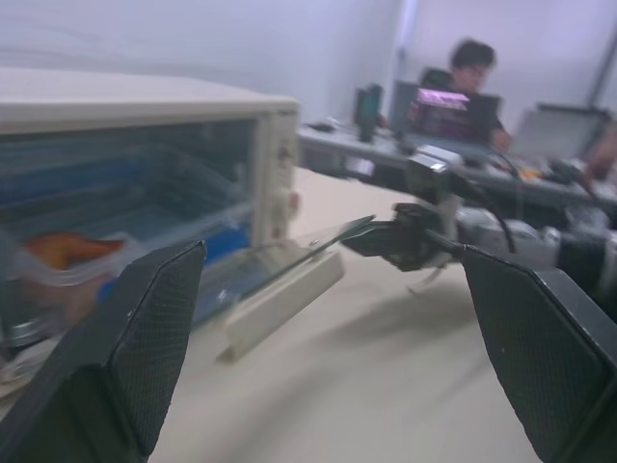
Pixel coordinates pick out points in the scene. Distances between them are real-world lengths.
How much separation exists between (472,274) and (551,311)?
3.0 centimetres

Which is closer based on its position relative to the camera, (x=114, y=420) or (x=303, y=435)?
(x=114, y=420)

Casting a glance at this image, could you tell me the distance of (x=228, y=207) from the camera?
419mm

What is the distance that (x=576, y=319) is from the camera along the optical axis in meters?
0.063

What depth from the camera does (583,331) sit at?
0.061 metres

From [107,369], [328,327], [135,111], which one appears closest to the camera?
[107,369]

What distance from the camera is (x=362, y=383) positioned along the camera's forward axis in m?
0.289

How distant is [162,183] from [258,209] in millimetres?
141

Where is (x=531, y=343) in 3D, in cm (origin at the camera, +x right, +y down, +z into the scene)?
(4.2, 2.1, 7.2)

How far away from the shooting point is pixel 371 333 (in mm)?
346

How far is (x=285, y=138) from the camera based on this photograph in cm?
36.6

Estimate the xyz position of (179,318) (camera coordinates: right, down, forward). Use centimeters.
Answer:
(-2.8, 1.8, 8.1)

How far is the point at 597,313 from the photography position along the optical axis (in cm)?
6.5

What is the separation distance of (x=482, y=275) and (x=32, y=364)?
0.889ft

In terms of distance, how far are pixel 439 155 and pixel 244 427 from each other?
0.915 ft

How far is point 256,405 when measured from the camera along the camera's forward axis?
255 mm

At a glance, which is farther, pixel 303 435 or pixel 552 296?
pixel 303 435

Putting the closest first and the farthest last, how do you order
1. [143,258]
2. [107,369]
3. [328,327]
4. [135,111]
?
[107,369]
[143,258]
[135,111]
[328,327]

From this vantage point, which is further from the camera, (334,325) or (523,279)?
(334,325)

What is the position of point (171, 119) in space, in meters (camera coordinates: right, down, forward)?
(-0.092, -0.076, 0.254)

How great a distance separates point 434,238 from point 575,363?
30.8 centimetres

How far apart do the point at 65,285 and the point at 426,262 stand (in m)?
0.307

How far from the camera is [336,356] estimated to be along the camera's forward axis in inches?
12.28
